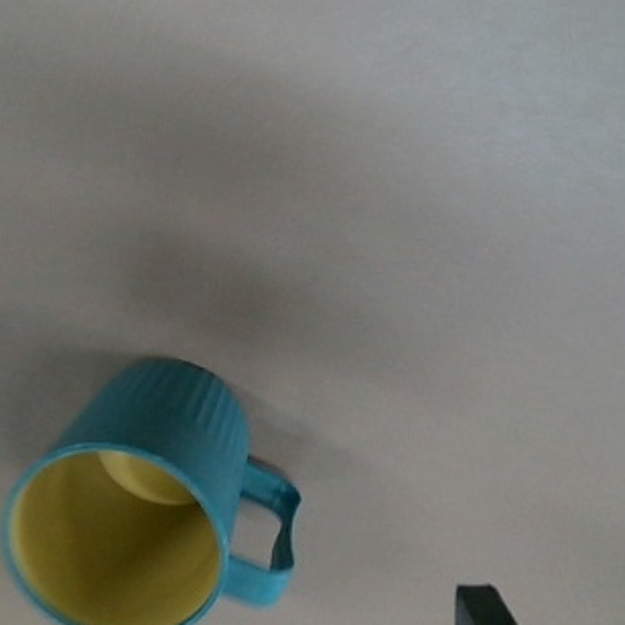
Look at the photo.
**Grasp planning: width of the mug seen at <120, 524>? [cm]**
10.0 cm.

